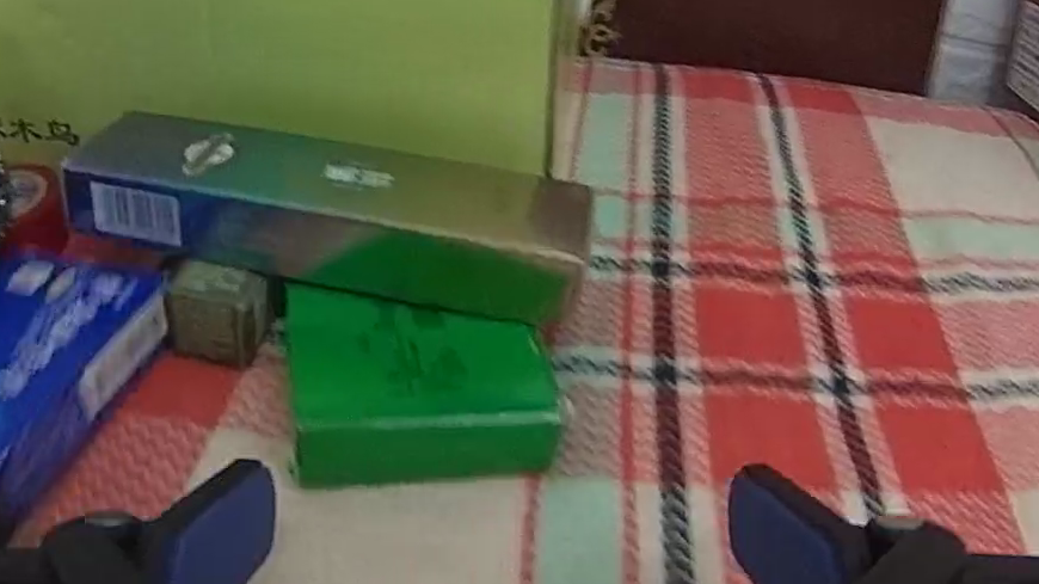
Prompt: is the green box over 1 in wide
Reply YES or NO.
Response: YES.

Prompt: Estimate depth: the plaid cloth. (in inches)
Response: 10.1 in.

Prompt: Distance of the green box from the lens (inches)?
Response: 7.9 in.

